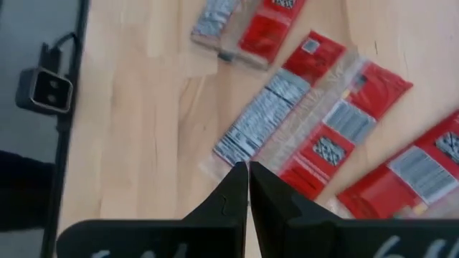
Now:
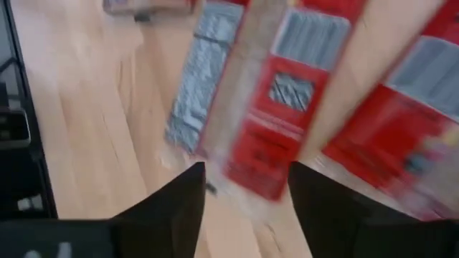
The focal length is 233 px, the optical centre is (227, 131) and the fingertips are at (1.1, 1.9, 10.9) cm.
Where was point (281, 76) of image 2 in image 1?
[325, 138]
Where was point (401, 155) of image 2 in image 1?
[388, 213]
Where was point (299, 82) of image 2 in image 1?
[336, 147]
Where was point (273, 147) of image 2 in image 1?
[305, 184]
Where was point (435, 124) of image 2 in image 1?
[412, 199]
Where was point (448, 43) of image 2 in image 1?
[427, 155]
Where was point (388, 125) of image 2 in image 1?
[384, 191]
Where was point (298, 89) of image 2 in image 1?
[334, 151]
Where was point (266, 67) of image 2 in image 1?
[316, 129]
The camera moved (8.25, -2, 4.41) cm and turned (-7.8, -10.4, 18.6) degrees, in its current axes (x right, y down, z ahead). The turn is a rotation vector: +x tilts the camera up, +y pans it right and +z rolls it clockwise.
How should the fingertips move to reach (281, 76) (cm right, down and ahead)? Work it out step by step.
Match in image 1: (325, 138)
Lens distortion: small
Corrected for the turn = (325, 138) rotated by (7.8, 10.4, -18.6) degrees = (372, 63)
Disparity in x = 372 − 281 = 91 px
Pixels from centre = 372 − 227 = 145 px
Depth = (focal length × move right − pixels from centre × move ahead) / disparity = (233 × 8.25 − 145 × 4.41) / 91 = (1922.25 − 639.45) / 91 = 1282.8 / 91 = 14.1 cm
Right of the camera = (x − centre x) × depth / focal length = (281 − 227) × 14.1 / 233 = 3.3 cm
Down from the camera = (y − centre y) × depth / focal length = (76 − 131) × 14.1 / 233 = -3.3 cm
From the fingertips = (right, down, depth) − fingertips = (3.3, -3.3, 14.1) − (1.1, 1.9, 10.9) = (2.2, -5.2, 3.2) cm
If I closed now, would that point be between the fingertips? no
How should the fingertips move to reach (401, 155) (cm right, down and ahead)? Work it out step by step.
Match in image 1: (388, 213)
Lens distortion: small
Corrected for the turn = (388, 213) rotated by (7.8, 10.4, -18.6) degrees = (471, 120)
Disparity in x = 471 − 401 = 70 px
Pixels from centre = 471 − 227 = 244 px
Depth = (focal length × move right − pixels from centre × move ahead) / disparity = (233 × 8.25 − 244 × 4.41) / 70 = (1922.25 − 1076.04) / 70 = 846.21 / 70 = 12.1 cm
Right of the camera ≈ 9.2 cm
Down from the camera ≈ 1.3 cm
From the fingertips = (right, down, depth) − fingertips = (9.2, 1.3, 12.1) − (1.1, 1.9, 10.9) = (8.1, -0.6, 1.2) cm
If I closed now, would that point be between the fingertips? no
